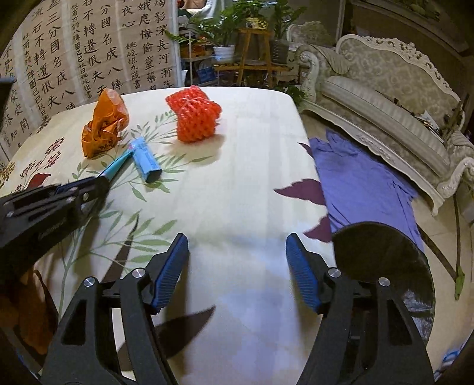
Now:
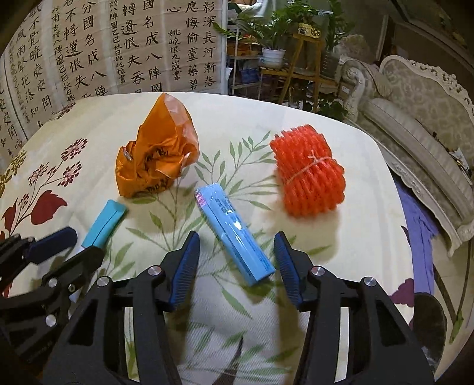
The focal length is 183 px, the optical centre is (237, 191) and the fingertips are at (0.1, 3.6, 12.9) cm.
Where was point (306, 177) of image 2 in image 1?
[183, 112]
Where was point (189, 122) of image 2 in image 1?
[122, 103]
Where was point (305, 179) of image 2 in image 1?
[183, 114]
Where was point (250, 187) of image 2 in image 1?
[162, 135]
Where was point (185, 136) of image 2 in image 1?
[120, 111]
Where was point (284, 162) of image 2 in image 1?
[173, 109]
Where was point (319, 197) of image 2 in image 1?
[193, 121]
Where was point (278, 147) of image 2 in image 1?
[168, 100]
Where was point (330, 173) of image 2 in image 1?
[198, 105]
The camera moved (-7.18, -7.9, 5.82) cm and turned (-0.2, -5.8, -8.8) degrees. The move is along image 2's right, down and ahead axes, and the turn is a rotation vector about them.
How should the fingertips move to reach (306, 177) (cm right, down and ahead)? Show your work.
Same point in image 1: (183, 112)
Lens distortion: too large to triangulate
Depth ≈ 11.7 cm
Right of the camera ≈ 4.7 cm
Down from the camera ≈ -0.9 cm
From the fingertips = (right, down, depth) - fingertips = (4.7, -0.9, 11.7) - (0.1, 3.6, 12.9) = (4.6, -4.5, -1.2) cm
If I closed now, would that point be between the fingertips? no
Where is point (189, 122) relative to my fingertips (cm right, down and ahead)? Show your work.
Same point in image 1: (122, 103)
Lens distortion: too large to triangulate
Depth ≈ 13.2 cm
Right of the camera ≈ -3.8 cm
Down from the camera ≈ -5.4 cm
From the fingertips = (right, down, depth) - fingertips = (-3.8, -5.4, 13.2) - (0.1, 3.6, 12.9) = (-3.9, -9.0, 0.3) cm
If I closed now, would that point be between the fingertips? no
